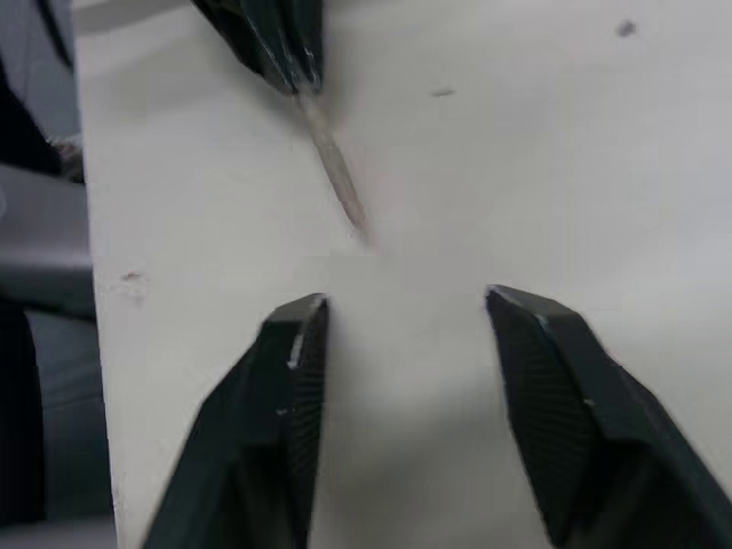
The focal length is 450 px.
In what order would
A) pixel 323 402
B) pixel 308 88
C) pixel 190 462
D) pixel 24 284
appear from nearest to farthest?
pixel 190 462, pixel 323 402, pixel 308 88, pixel 24 284

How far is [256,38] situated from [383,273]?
6.4 centimetres

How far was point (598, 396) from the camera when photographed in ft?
0.202

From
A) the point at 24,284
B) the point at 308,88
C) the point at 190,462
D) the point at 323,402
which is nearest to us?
the point at 190,462

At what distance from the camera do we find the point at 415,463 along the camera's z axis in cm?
8.5

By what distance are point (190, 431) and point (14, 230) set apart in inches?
12.13

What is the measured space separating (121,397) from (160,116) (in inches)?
3.20

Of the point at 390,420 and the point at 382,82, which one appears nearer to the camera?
the point at 390,420

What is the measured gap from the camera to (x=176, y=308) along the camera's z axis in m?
0.106

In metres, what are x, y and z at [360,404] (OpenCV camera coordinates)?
(-0.001, 0.027, 0.092)

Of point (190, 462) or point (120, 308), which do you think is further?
point (120, 308)

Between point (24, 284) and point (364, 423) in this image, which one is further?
point (24, 284)

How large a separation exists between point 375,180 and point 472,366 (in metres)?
0.051

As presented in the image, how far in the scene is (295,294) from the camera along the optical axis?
0.103 m

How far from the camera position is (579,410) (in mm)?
62

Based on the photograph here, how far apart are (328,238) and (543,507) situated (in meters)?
0.070

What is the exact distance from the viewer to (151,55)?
0.464 ft

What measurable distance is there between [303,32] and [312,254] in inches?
2.07

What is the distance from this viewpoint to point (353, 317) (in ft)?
0.328

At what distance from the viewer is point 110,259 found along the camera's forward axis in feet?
0.376

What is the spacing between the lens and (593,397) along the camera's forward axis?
0.201ft

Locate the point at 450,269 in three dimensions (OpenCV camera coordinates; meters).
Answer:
(0.019, 0.000, 0.104)

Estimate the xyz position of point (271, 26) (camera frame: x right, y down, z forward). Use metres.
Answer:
(-0.023, -0.057, 0.104)
